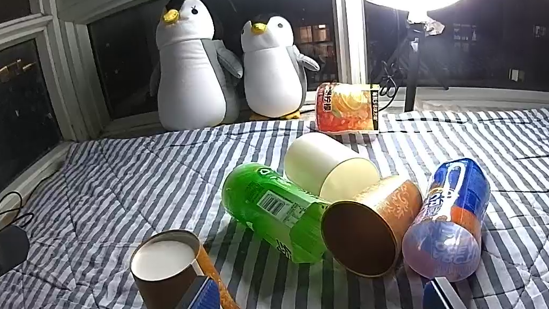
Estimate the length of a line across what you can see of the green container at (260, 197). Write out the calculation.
True size: about 5.7 cm
Edges: (262, 237), (294, 184)
Size in the image = sqrt((294 - 262)^2 + (237 - 184)^2) = 62 px
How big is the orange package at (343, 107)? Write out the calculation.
True size: about 9.4 cm
Edges: (315, 108), (377, 107)
Size in the image = sqrt((377 - 315)^2 + (108 - 107)^2) = 62 px
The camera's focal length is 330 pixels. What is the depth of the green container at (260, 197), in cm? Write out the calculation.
Distance from the camera = focal length * true size / size in the image = 330 * 5.7 / 62 = 30.3 cm
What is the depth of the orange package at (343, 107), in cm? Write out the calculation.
Distance from the camera = focal length * true size / size in the image = 330 * 9.4 / 62 = 50.0 cm
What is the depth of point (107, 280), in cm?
29.3
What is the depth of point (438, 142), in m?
0.493
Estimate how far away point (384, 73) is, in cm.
63.1
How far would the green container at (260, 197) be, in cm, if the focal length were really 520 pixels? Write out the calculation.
Distance from the camera = focal length * true size / size in the image = 520 * 5.7 / 62 = 47.8 cm
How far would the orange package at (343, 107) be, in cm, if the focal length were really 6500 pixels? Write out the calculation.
Distance from the camera = focal length * true size / size in the image = 6500 * 9.4 / 62 = 985.5 cm
